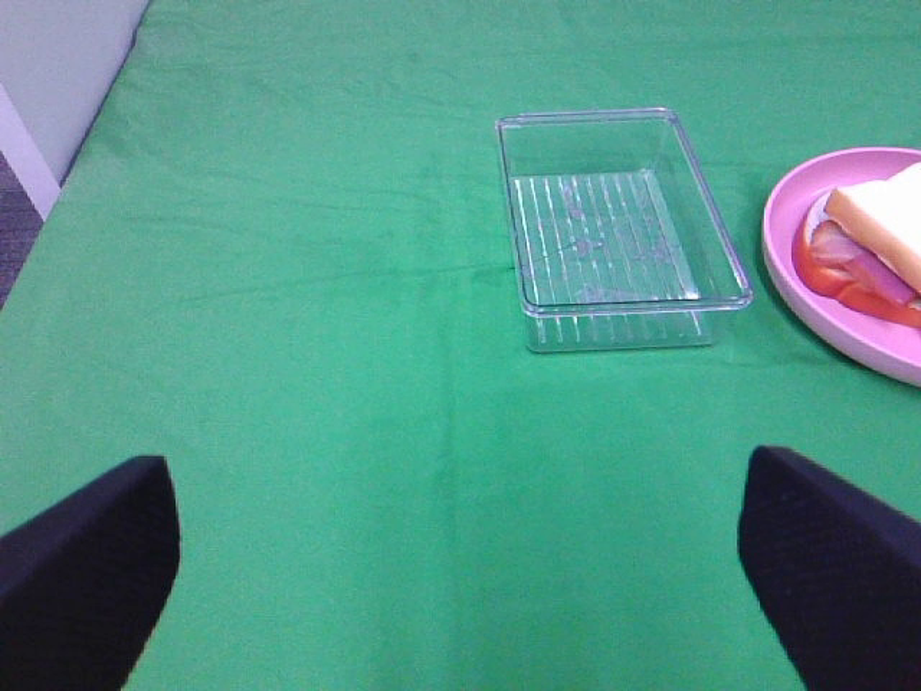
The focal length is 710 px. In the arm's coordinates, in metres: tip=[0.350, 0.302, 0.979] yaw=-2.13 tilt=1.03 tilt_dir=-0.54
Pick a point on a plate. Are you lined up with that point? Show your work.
Plate: at (884, 346)
Going straight down, the gripper lands: below the image
Gap right in the image ≈ 0.263 m
Gap up in the image ≈ 0.207 m
Image right, in the arm's axes = (cos(yaw), sin(yaw)) = (cos(-2.13), sin(-2.13)) = (-0.531, -0.848)
Image up, in the arm's axes = (-sin(yaw), cos(yaw)) = (0.848, -0.531)
Move = gap right · image right + gap up · image up = 0.263 · (-0.531, -0.848) + 0.207 · (0.848, -0.531) = (0.036, -0.333) m
Goal = tip + move = (0.350, 0.302) + (0.036, -0.333) = (0.386, -0.031) m
Distance to move = √(0.036² + (-0.333)²) = 0.335 m
Lined up (within 0.02 m)? 0.335 ≥ 0.02, so no
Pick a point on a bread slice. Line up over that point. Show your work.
Bread slice: at (878, 212)
Going straight down, the gripper lands: below the image
Gap right in the image ≈ 0.255 m
Gap up in the image ≈ 0.267 m
Image right, in the arm's axes = (cos(yaw), sin(yaw)) = (cos(-2.13), sin(-2.13)) = (-0.531, -0.848)
Image up, in the arm's axes = (-sin(yaw), cos(yaw)) = (0.848, -0.531)
Move = gap right · image right + gap up · image up = 0.255 · (-0.531, -0.848) + 0.267 · (0.848, -0.531) = (0.091, -0.358) m
Goal = tip + move = (0.350, 0.302) + (0.091, -0.358) = (0.441, -0.056) m
Distance to move = √(0.091² + (-0.358)²) = 0.369 m
Lined up to begin with (within 0.02 m)? 0.369 ≥ 0.02, so no
